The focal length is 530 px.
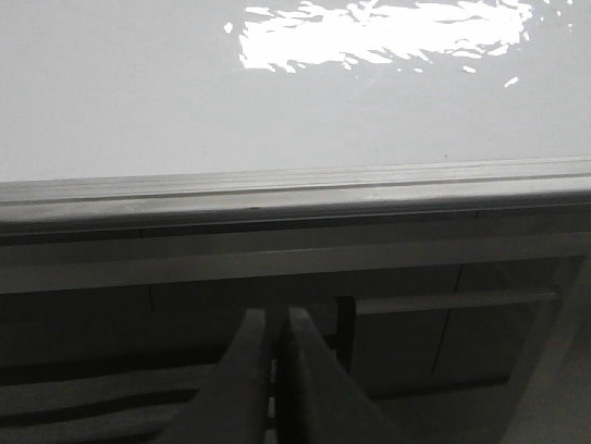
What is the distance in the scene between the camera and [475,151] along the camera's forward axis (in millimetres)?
256

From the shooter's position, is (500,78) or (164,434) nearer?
(164,434)

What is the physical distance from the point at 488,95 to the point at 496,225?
65 mm

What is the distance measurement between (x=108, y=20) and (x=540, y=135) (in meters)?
0.211

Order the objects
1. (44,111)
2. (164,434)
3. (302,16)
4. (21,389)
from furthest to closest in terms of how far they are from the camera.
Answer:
(21,389) > (302,16) > (44,111) > (164,434)

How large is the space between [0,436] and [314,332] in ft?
1.220

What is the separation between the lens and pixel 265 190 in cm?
24.1

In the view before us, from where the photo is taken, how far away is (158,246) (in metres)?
0.252

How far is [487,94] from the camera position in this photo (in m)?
0.261

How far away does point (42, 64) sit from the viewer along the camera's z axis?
0.781ft

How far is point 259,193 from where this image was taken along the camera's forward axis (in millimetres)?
240

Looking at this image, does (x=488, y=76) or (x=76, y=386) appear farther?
(x=76, y=386)

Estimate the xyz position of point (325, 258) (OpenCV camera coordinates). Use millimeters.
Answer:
(16, 19, 283)

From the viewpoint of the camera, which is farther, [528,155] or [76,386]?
[76,386]

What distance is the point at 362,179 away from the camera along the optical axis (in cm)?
24.7

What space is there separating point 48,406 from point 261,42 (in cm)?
28.3

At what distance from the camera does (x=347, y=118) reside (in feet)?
0.824

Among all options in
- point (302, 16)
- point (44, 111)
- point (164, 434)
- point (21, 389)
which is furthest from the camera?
point (21, 389)

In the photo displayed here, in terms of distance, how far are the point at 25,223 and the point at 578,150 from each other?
25.4cm

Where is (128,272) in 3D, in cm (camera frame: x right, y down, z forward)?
(-8.5, 2.6, 27.2)

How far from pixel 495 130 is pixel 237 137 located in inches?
4.83

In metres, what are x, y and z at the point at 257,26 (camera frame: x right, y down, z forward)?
(-0.018, -0.093, 0.252)

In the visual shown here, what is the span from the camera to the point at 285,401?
9.6 cm
